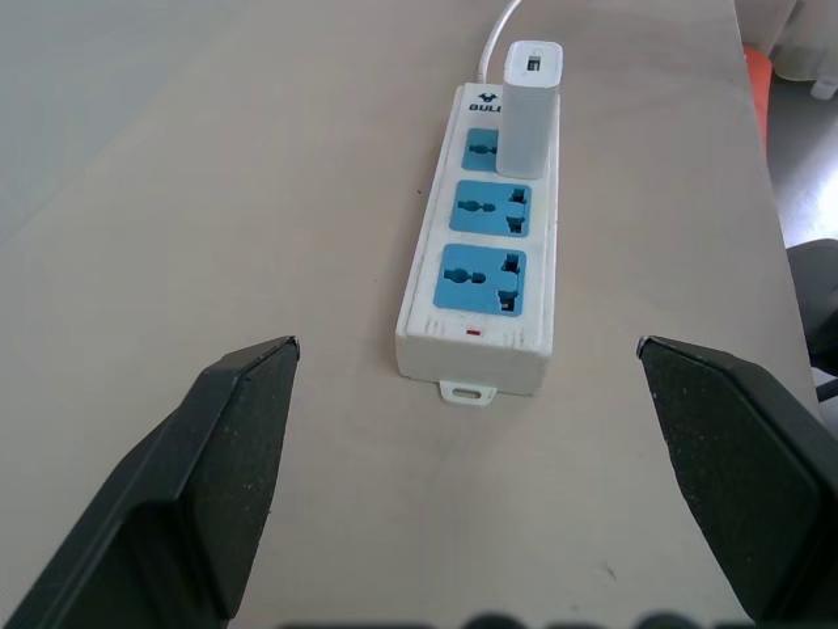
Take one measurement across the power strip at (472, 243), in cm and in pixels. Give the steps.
Real size: about 5.3 cm
Edges: (420, 240), (555, 250)
Size in pixels = sqrt((555 - 420)^2 + (250 - 240)^2) = 135 px
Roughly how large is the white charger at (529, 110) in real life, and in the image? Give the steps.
Real size: about 5.4 cm
Edges: (524, 178), (535, 41)
Size in pixels = sqrt((535 - 524)^2 + (178 - 41)^2) = 137 px
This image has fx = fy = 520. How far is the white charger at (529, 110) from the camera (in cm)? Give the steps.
Distance = focal length * real size / size in pixels = 520 * 5.4 / 137 = 20.5 cm
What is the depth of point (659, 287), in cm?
23.5
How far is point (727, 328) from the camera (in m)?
0.22
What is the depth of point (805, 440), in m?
0.06
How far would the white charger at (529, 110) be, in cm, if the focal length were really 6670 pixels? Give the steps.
Distance = focal length * real size / size in pixels = 6670 * 5.4 / 137 = 262.9 cm
